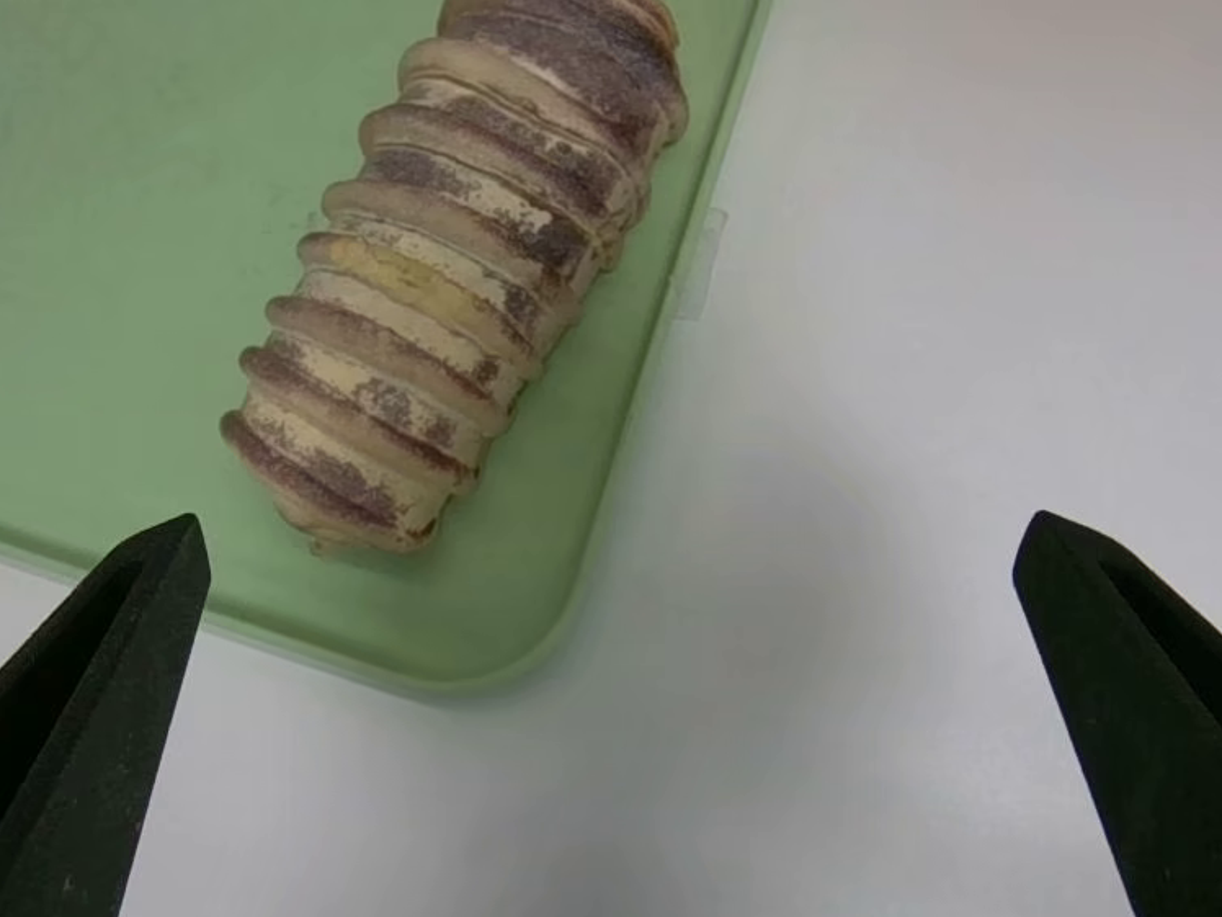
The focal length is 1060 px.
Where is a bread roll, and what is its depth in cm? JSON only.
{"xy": [459, 278], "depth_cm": 23.9}
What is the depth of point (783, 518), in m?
0.25
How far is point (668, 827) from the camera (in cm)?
24.7
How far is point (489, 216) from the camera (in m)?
0.24
